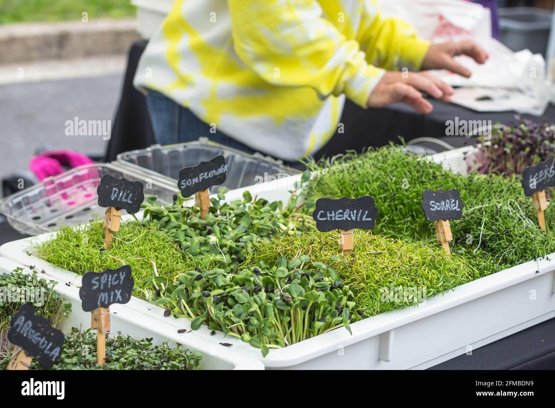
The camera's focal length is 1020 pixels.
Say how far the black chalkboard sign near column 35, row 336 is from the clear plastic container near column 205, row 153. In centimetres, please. 60.1 centimetres
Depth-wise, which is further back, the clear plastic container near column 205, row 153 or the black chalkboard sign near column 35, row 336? the clear plastic container
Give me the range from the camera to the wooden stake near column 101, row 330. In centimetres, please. 93.7 centimetres
